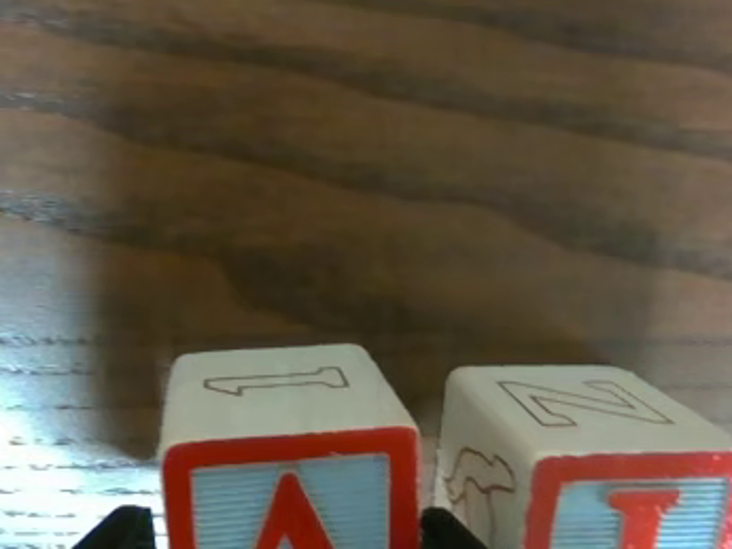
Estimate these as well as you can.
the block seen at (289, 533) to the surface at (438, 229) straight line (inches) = 1.9
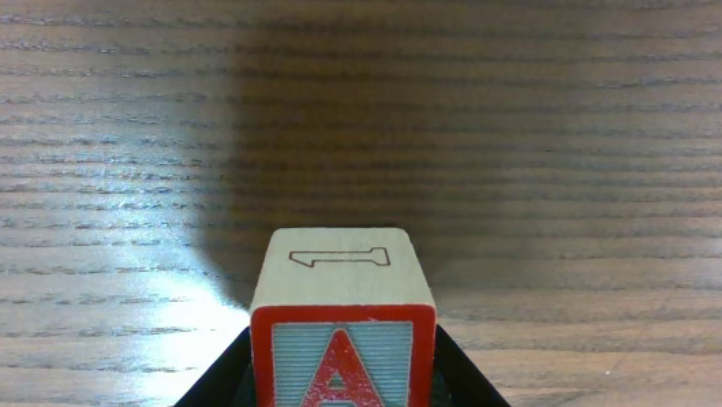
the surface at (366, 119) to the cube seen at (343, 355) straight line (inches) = 1.8
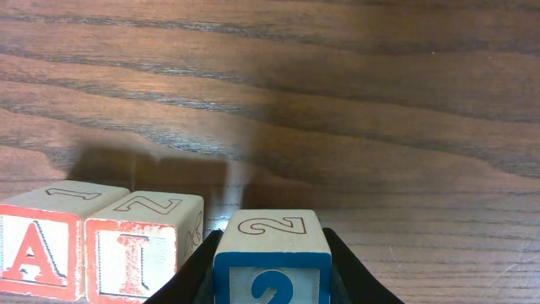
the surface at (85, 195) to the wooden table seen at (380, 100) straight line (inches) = 4.5
